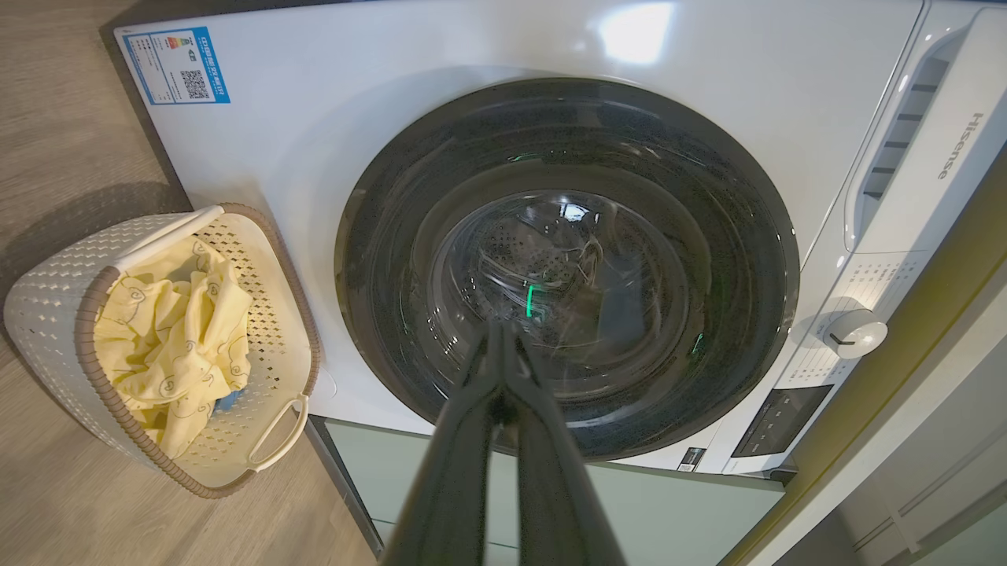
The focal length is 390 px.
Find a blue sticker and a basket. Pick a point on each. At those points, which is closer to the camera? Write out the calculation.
Blue sticker: pixel (173, 56), depth ≈ 36.5 cm
Basket: pixel (278, 378), depth ≈ 52.7 cm
Compare the depths: 36.5 < 52.7
Closer: blue sticker
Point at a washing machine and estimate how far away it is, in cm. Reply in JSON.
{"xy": [662, 179], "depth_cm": 33.4}
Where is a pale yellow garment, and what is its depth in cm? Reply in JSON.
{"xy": [173, 321], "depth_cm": 39.6}
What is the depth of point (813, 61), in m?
0.278
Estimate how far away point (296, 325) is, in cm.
52.4
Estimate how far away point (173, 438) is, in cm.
40.2
